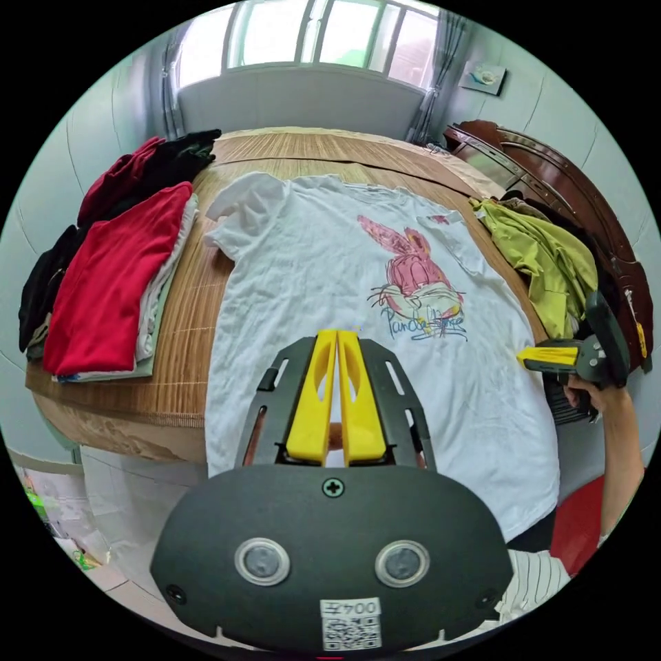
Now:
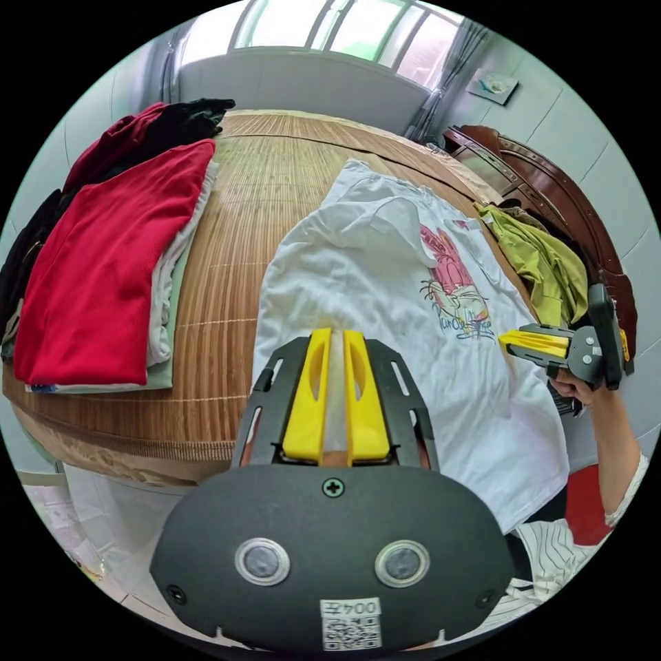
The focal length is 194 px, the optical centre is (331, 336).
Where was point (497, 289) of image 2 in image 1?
[478, 281]
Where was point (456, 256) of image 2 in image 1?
[425, 254]
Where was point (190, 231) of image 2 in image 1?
[172, 262]
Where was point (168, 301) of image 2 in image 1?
[153, 317]
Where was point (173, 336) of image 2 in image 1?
[156, 340]
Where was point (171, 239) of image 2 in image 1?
[156, 271]
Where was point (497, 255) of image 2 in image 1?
[486, 249]
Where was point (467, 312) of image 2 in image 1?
[430, 310]
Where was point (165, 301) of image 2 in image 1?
[151, 317]
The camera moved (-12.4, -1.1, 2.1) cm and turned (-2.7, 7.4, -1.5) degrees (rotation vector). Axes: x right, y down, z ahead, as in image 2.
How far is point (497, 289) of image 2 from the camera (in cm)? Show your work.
In image 1: (478, 281)
Lens distortion: too large to triangulate
Estimated depth ~ 37.6 cm
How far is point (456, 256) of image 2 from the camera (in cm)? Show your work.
In image 1: (425, 254)
Lens distortion: too large to triangulate
Estimated depth ~ 36.3 cm
